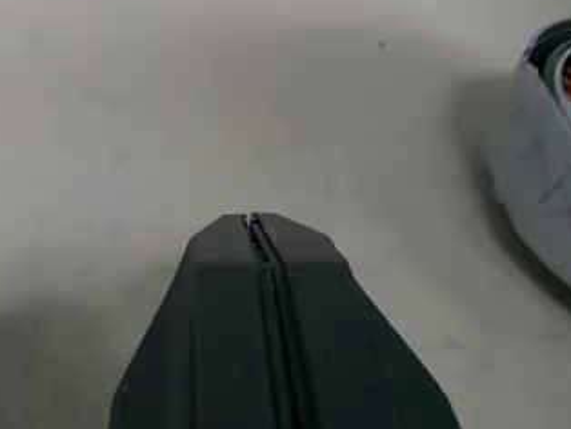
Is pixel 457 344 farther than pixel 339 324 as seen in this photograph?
Yes

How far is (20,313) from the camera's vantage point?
116mm

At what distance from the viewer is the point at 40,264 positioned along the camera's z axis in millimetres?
124

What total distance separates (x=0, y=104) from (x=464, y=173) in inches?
4.24

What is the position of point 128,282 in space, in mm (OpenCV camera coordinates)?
(-28, 12, 125)

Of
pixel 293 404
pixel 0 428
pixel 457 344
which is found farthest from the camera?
pixel 457 344

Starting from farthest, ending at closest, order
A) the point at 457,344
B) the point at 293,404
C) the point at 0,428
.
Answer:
the point at 457,344 → the point at 0,428 → the point at 293,404

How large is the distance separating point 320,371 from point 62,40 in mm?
139

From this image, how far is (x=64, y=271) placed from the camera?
12.4 centimetres

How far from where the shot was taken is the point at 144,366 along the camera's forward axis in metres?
0.071

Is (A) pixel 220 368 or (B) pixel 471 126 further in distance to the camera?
(B) pixel 471 126

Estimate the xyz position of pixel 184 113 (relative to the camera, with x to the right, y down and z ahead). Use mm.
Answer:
(-24, -24, 166)

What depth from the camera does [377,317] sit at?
0.238ft

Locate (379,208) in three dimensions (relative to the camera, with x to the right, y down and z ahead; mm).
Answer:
(20, -1, 158)

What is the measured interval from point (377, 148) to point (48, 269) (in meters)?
0.084

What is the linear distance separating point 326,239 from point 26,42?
11.9cm

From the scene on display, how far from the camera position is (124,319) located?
0.393 feet

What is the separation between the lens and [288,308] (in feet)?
0.232

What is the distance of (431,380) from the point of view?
0.225 feet

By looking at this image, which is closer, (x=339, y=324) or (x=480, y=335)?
(x=339, y=324)

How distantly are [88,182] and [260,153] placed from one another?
4.0 centimetres

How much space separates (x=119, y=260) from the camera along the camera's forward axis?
0.422ft

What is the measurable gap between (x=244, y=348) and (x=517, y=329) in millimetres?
92
